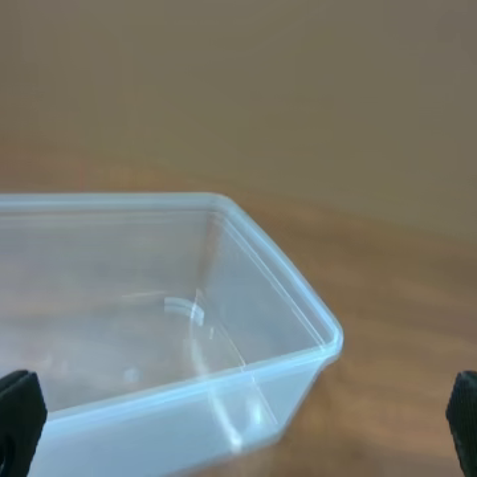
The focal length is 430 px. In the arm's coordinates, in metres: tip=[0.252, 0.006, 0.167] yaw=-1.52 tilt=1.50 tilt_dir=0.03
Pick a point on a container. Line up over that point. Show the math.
Container: pixel (130, 293)
Going straight down, the gripper lands: below the image
Error right in the image ≈ -0.067 m
Error up in the image ≈ 0.249 m
Image right, in the arm's axes = (cos(yaw), sin(yaw)) = (cos(-1.52), sin(-1.52)) = (0.051, -0.999)
Image up, in the arm's axes = (-sin(yaw), cos(yaw)) = (0.999, 0.051)
Move = error right × image right + error up × image up = -0.067 × (0.051, -0.999) + 0.249 × (0.999, 0.051) = (0.245, 0.080) m
Target = tip + move = (0.252, 0.006) + (0.245, 0.080) = (0.497, 0.086) m
Length of the move = √(0.245² + 0.080²) = 0.258 m
Lined up before the move (within 0.02 m)? 0.258 ≥ 0.02, so no
